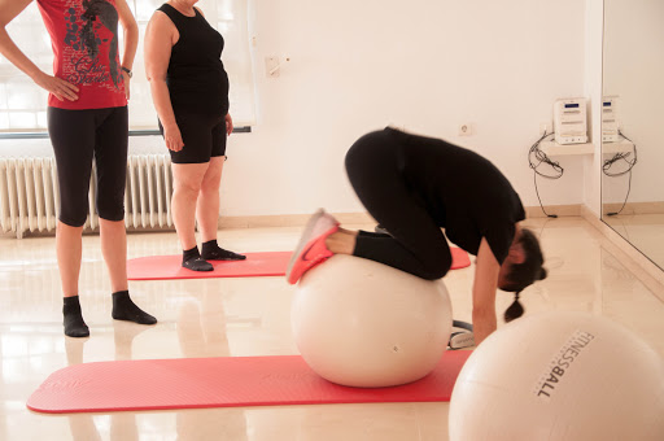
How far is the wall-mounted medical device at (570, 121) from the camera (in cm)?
532.0
